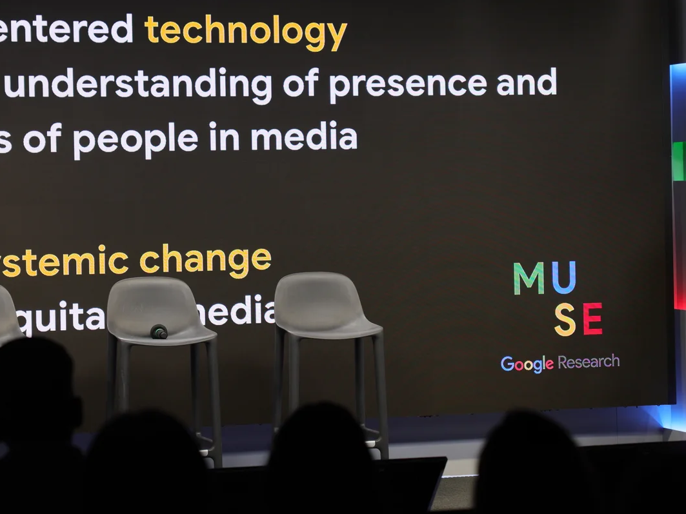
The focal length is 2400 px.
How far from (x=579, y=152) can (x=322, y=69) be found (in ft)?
4.71

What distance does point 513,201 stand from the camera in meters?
12.1

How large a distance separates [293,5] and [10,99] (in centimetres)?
151

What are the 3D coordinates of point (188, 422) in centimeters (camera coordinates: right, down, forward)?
(-74, 79, 1152)

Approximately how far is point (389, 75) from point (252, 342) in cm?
150

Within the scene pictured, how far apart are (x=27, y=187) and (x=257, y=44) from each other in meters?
1.36

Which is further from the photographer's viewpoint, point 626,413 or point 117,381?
point 626,413

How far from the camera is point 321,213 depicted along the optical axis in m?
11.8

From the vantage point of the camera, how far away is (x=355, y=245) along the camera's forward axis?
1183 cm

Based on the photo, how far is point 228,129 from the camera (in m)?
11.6

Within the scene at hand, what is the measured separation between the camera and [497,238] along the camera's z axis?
1209 cm

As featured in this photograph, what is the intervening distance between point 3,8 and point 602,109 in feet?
10.3

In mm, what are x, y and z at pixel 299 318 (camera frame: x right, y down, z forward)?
(-193, 276, 10737)

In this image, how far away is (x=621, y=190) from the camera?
12323mm

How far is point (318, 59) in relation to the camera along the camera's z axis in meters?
11.8

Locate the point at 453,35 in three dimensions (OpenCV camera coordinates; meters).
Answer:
(0.56, -1.11, 12.08)

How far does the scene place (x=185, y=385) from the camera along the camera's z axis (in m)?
11.6

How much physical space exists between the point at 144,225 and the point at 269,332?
2.71ft

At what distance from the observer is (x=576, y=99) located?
40.3 feet
